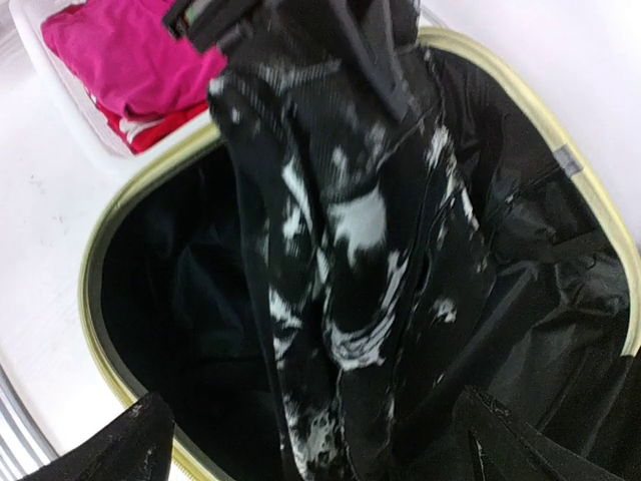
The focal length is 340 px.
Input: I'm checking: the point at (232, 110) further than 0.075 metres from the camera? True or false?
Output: True.
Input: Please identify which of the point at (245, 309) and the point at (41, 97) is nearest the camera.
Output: point at (245, 309)
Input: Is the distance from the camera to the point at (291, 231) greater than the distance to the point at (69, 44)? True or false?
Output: False.
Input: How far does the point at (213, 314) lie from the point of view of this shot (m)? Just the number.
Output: 0.259
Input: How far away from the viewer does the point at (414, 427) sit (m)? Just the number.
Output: 0.263
